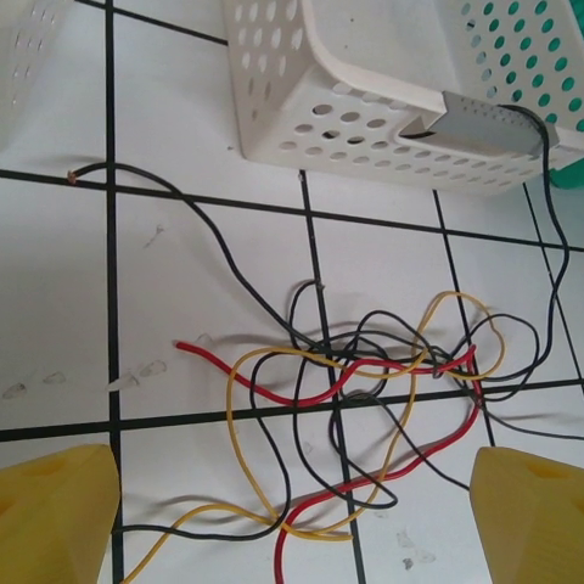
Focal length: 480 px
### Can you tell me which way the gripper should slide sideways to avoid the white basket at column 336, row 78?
left

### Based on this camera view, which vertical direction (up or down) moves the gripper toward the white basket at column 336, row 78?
up

